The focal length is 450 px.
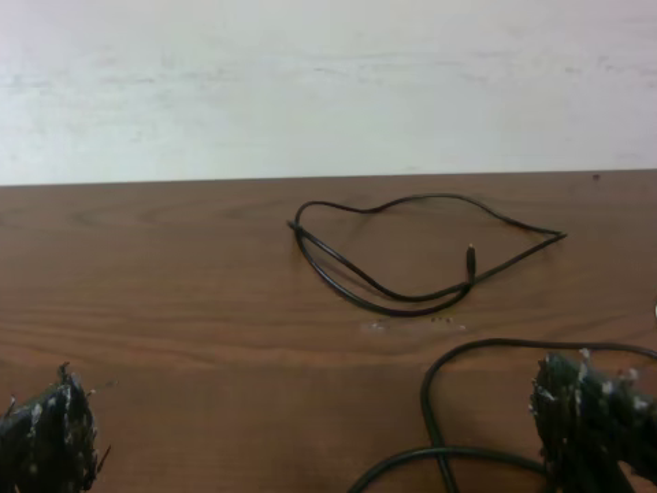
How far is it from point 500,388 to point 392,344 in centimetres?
7.9

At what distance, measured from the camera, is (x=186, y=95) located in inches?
21.79

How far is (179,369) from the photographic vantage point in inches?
12.66

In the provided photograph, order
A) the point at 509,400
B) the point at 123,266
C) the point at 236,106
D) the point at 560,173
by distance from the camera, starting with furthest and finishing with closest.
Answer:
the point at 560,173
the point at 236,106
the point at 123,266
the point at 509,400

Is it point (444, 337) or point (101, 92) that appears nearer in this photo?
point (444, 337)

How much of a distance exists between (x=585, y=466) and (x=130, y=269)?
42.8 centimetres

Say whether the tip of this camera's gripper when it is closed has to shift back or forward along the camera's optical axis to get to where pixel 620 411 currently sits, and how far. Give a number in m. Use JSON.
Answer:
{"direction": "back", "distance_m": 0.022}

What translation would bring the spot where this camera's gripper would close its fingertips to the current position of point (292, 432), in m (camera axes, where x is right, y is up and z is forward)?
(-0.016, -0.082, 0.182)

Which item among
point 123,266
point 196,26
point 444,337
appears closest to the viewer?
point 444,337

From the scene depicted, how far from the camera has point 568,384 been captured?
0.279ft

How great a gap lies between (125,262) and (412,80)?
393 mm

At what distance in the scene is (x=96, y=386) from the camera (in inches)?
12.10

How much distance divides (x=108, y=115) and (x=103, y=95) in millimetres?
26

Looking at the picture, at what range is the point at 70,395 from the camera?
0.280 feet

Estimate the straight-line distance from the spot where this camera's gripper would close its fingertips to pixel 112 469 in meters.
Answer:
0.22

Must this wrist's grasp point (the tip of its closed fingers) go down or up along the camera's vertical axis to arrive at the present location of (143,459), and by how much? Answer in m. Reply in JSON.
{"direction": "down", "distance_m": 0.094}

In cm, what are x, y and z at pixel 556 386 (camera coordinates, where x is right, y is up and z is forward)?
(4.4, -2.7, 8.9)

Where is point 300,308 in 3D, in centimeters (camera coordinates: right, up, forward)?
(-2.5, -5.3, 37.9)

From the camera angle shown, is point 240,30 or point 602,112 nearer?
point 240,30

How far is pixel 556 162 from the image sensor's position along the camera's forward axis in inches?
23.34

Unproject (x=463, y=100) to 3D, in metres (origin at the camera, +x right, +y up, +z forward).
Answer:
(0.165, 0.179, 0.556)

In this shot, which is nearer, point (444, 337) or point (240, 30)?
point (444, 337)

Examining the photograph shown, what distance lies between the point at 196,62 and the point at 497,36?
1.170ft

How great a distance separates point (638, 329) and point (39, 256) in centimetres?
56.1

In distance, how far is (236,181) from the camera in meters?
0.61

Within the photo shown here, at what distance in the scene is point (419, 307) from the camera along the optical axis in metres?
0.38

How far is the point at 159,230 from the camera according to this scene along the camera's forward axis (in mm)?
498
